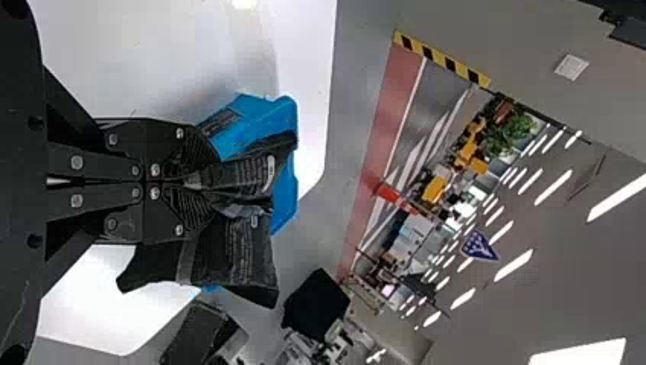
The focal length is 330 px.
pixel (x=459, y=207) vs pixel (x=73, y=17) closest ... Pixel (x=73, y=17)
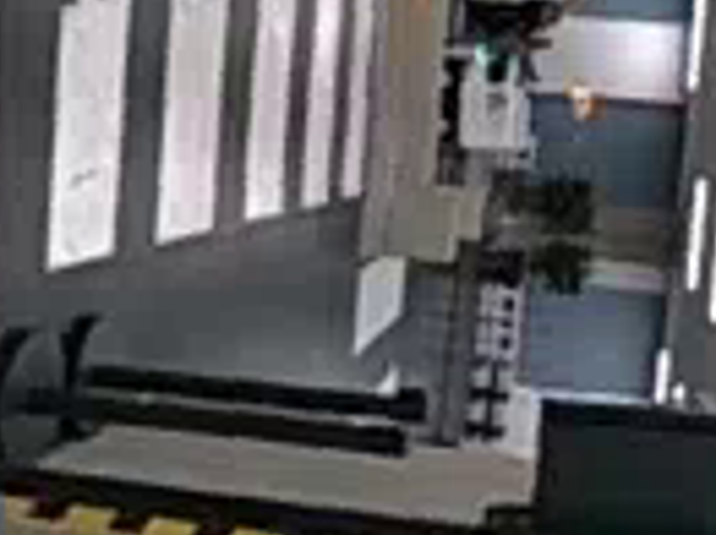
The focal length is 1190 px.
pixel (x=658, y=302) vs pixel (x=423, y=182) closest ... Pixel (x=423, y=182)
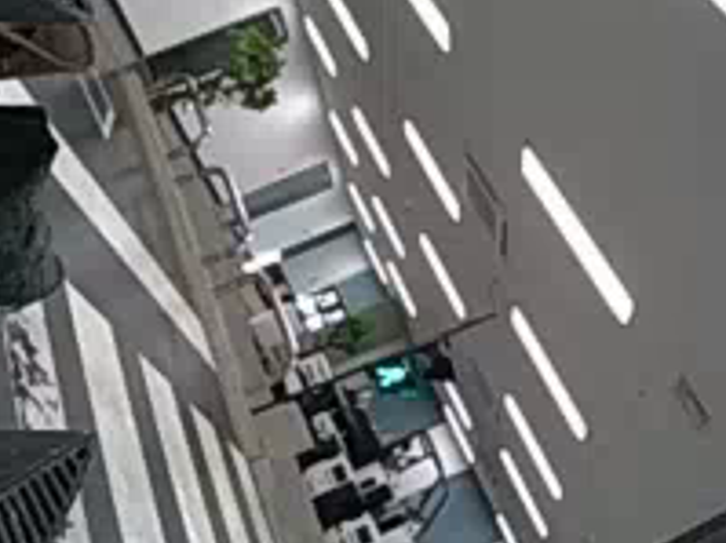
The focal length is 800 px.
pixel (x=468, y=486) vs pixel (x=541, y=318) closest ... Pixel (x=541, y=318)
